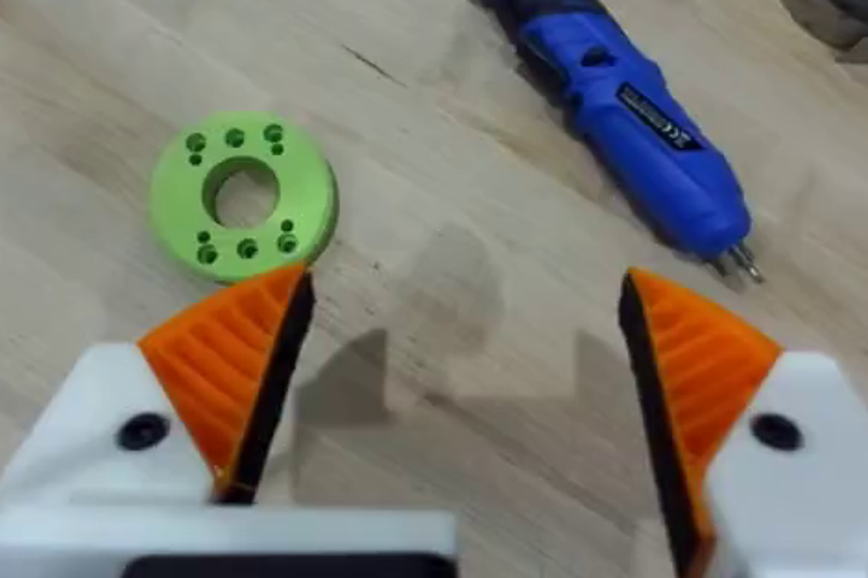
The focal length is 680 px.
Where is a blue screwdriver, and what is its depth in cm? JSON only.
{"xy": [612, 89], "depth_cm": 33.7}
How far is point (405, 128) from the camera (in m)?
0.367
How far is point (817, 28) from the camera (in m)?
0.392
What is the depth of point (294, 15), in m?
0.376
